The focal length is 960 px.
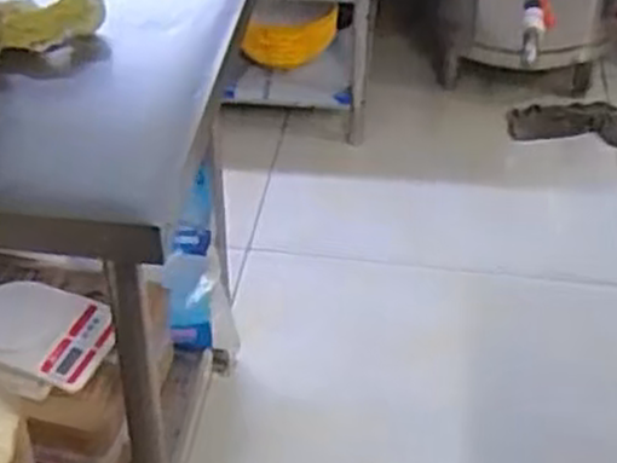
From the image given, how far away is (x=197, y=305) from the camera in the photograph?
5.168ft

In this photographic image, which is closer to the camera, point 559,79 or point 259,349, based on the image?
point 259,349

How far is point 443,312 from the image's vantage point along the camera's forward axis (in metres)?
1.997

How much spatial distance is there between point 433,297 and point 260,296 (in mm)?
358

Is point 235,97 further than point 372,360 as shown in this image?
Yes

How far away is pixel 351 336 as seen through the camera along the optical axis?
2.002 meters

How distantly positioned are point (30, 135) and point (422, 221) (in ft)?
3.852

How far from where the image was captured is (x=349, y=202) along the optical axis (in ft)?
7.099

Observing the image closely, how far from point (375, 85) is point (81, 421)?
4.760 feet

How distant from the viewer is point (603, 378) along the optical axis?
1844mm

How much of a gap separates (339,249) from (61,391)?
87.5cm

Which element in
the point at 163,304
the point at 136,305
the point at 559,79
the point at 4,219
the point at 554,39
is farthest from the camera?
the point at 559,79

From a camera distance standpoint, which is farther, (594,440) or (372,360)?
(372,360)

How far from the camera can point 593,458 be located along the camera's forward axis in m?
1.792

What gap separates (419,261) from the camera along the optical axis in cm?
206.6

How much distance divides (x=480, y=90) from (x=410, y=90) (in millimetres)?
175

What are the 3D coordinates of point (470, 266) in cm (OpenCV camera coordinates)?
(33.9, 7.3, 209.2)

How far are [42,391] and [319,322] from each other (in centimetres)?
79.6

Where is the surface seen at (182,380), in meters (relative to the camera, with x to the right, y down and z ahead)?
(-0.206, 0.241, 1.561)

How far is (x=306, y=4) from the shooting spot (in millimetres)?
2145

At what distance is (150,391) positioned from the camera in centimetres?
130.9

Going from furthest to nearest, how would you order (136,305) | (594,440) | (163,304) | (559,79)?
(559,79), (594,440), (163,304), (136,305)

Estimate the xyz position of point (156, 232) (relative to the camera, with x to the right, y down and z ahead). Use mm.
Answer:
(-155, 1, 976)
